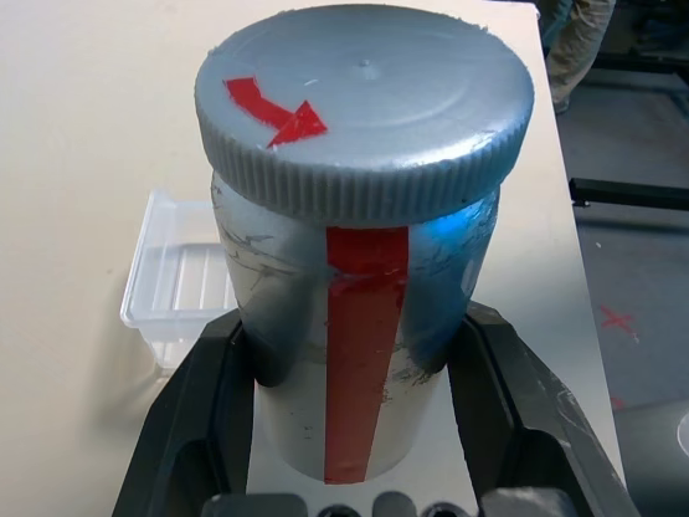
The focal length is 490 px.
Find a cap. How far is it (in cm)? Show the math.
Location: (350, 117)
Opposite edges: (199, 116), (529, 116)
Span in pixels = 529 - 199 = 330 px
Physical span ≈ 4.7 cm
Distance = focal length · physical span / span in pixels = 490 · 4.7 / 330 = 7.0 cm
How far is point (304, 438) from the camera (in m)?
0.119
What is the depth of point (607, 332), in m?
1.061
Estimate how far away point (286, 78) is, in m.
0.073
